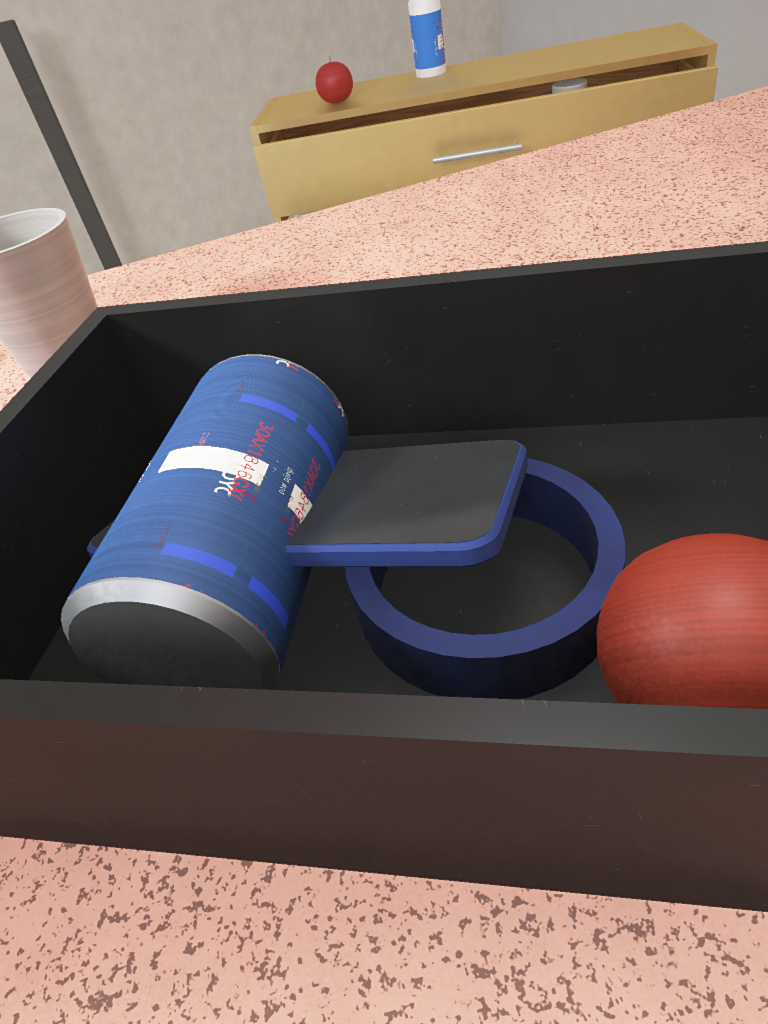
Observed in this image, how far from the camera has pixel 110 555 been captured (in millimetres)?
190

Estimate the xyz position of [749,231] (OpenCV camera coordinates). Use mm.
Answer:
(225, -173, 415)

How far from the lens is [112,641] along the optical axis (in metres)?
0.194

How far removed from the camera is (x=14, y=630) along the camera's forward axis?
0.787 ft

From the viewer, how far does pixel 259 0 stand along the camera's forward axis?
269.6 centimetres

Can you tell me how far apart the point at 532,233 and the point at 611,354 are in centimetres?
23.2

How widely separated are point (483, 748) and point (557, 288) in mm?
192

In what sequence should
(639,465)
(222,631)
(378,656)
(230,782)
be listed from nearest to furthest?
(230,782), (222,631), (378,656), (639,465)

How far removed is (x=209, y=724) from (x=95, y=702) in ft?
0.092

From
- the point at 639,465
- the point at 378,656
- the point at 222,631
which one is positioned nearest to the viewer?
the point at 222,631

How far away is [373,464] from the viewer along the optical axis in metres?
0.251

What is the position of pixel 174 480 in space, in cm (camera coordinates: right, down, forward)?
(-6.5, -1.0, 20.8)

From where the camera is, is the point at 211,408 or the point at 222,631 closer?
the point at 222,631

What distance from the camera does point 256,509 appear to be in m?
0.207

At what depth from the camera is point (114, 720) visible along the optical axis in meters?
0.140

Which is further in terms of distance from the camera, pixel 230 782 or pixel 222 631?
pixel 222 631

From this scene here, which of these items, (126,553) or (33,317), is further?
(33,317)

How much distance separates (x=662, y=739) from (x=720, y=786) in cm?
1.6

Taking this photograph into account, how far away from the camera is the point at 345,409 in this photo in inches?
12.31

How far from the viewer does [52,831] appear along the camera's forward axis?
19.6 cm

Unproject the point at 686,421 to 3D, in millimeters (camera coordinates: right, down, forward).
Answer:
(130, -39, 290)

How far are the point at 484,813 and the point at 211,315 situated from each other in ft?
0.747

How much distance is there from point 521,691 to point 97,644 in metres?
0.127
